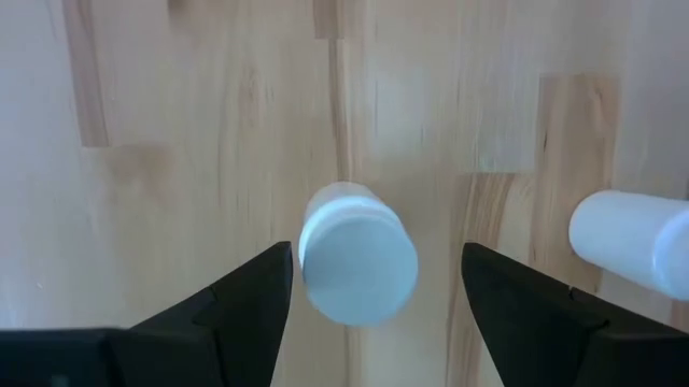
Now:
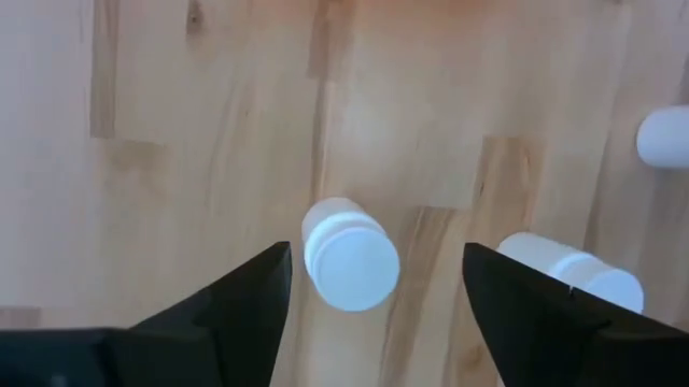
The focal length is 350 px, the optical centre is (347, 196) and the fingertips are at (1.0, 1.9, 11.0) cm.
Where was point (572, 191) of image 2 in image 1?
[662, 131]
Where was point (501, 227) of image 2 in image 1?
[574, 187]
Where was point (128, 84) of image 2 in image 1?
[114, 81]
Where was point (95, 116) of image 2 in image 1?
[84, 124]
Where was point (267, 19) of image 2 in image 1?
out of view
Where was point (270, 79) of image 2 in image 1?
[272, 47]
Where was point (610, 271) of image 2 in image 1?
out of view
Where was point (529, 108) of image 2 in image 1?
[595, 33]
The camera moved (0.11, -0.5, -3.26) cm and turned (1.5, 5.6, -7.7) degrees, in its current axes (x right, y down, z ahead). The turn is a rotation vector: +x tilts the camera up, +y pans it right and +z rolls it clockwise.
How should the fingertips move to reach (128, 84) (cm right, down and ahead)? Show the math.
Match in image 1: (114, 81)
Lens distortion: small
Without the rotation = (114, 81) rotated by (-1.5, -5.6, 7.7) degrees = (82, 49)
Shift in x = 82 − 128 = -46 px
Pixels from centre = 82 − 347 = -265 px
Depth = (focal length × move right − pixels from centre × move ahead) ÷ shift = (350 × 0.11 − (-265) × (-3.26)) ÷ (-46) = (38.5 − 863.9) ÷ (-46) = -825.4 ÷ (-46) = 17.9 cm
Right of the camera ≈ -11.3 cm
Down from the camera ≈ -5.9 cm
From the fingertips = (right, down, depth) − fingertips = (-11.3, -5.9, 17.9) − (1.0, 1.9, 11.0) = (-12.3, -7.8, 6.9) cm
Would the fingertips close on that exact spot? no
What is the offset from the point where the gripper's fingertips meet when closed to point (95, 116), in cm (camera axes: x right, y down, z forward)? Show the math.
Match in image 1: (84, 124)
Lens distortion: small
Without the rotation = (84, 124) rotated by (-1.5, -5.6, 7.7) degrees = (41, 88)
Shift in x = 41 − 95 = -54 px
Pixels from centre = 41 − 347 = -306 px
Depth = (focal length × move right − pixels from centre × move ahead) ÷ shift = (350 × 0.11 − (-306) × (-3.26)) ÷ (-54) = (38.5 − 997.56) ÷ (-54) = -959.06 ÷ (-54) = 17.8 cm
Right of the camera ≈ -13.0 cm
Down from the camera ≈ -4.2 cm
From the fingertips = (right, down, depth) − fingertips = (-13.0, -4.2, 17.8) − (1.0, 1.9, 11.0) = (-14.0, -6.1, 6.8) cm
Would the fingertips close on that exact spot? no
